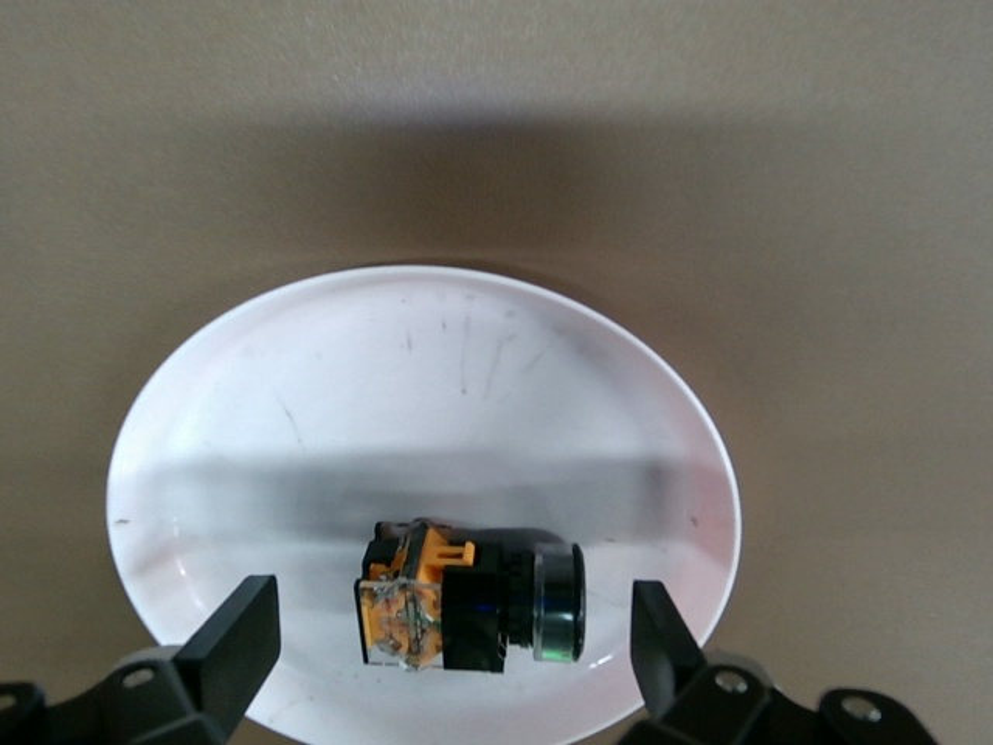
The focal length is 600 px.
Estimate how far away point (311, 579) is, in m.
0.20
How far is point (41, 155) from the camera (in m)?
0.15
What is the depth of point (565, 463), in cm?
18.5
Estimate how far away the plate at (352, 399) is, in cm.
17.0
